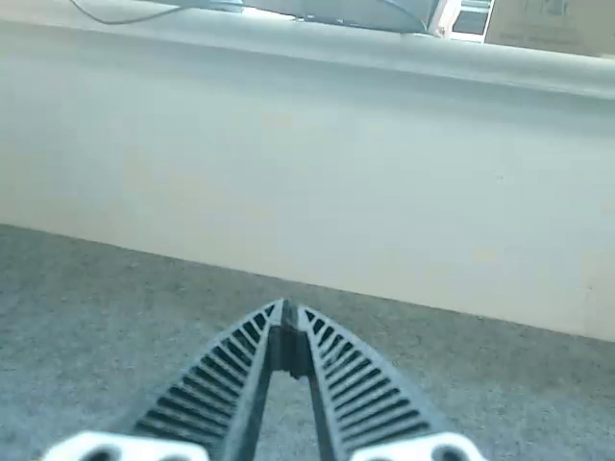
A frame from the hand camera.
the pale wall @ (307, 163)–pixel (331, 354) distance - 0.361 m
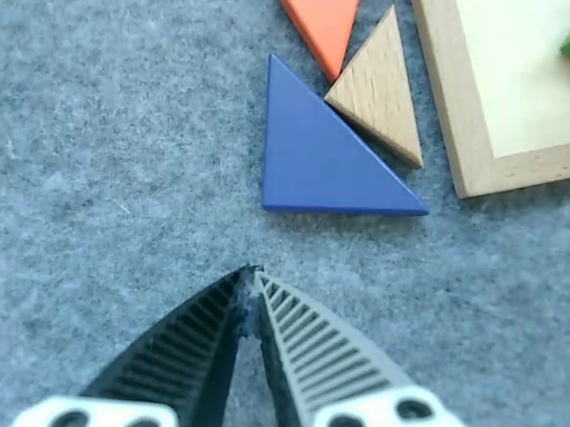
the bare wooden triangle @ (378, 90)–the dark blue triangle @ (320, 157) distance - 0.024 m
